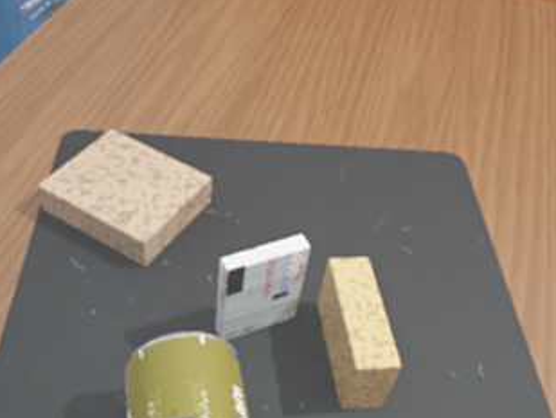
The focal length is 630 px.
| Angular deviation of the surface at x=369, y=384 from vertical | 0 deg |
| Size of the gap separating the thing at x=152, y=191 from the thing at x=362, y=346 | 0.10 m |
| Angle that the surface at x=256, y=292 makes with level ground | 90 deg |
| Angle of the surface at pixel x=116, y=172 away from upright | 90 deg |
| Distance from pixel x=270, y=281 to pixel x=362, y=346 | 0.06 m |
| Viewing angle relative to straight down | 46 deg |
